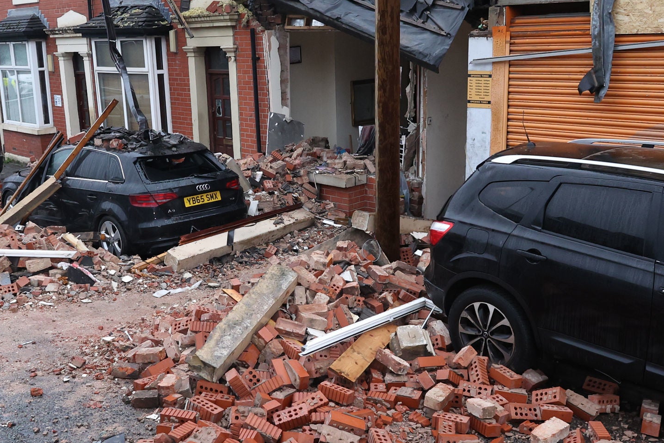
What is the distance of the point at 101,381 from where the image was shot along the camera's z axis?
586 cm

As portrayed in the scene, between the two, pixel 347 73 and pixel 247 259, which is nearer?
pixel 247 259

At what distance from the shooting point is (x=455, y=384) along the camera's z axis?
538 centimetres

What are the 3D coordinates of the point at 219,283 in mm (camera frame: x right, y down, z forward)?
(-1335, 723, 8487)

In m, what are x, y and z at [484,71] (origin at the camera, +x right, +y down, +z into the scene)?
(1.81, -1.80, 8.77)

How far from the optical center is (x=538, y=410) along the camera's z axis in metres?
5.00

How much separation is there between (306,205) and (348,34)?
3.60 metres

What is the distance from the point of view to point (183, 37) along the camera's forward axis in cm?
1359

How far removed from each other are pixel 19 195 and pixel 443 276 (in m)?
8.55

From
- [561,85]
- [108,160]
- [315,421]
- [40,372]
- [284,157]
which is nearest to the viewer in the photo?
[315,421]

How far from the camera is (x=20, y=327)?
23.5 ft

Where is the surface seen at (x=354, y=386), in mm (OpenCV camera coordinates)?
(161, 1237, 5474)

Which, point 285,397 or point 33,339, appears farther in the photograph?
point 33,339

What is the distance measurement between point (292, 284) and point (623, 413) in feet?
9.25

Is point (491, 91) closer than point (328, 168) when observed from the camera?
Yes

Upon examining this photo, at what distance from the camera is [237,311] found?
19.8ft

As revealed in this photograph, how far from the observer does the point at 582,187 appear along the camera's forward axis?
525cm

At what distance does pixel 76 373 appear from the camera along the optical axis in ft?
19.7

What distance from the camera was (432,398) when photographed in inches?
202

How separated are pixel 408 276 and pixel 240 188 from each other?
11.8 ft

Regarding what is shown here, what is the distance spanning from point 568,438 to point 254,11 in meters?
8.99

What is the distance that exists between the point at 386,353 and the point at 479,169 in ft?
5.46

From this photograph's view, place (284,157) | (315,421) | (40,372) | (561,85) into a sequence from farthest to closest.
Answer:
(284,157) → (561,85) → (40,372) → (315,421)
